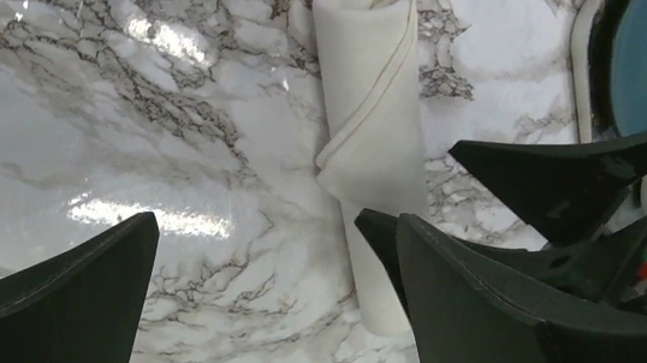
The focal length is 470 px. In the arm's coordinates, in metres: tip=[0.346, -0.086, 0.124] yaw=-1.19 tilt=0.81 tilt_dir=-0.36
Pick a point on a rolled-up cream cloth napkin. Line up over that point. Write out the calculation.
Rolled-up cream cloth napkin: pixel (366, 17)
Where the gripper would land: (156, 149)
Gap right in the picture: about 0.097 m
Gap up in the picture: about 0.062 m
Picture right, in the arm's axes = (cos(yaw), sin(yaw)) = (cos(-1.19), sin(-1.19)) = (0.372, -0.928)
Picture up, in the arm's axes = (-sin(yaw), cos(yaw)) = (0.928, 0.372)
Move = gap right * picture right + gap up * picture up = 0.097 * (0.372, -0.928) + 0.062 * (0.928, 0.372) = (0.094, -0.067) m
Goal = tip + move = (0.346, -0.086) + (0.094, -0.067) = (0.440, -0.153) m
Distance to move = sqrt(0.094^2 + (-0.067)^2) = 0.115 m
Lined up to begin with (within 0.02 m)? 0.115 >= 0.02, so no
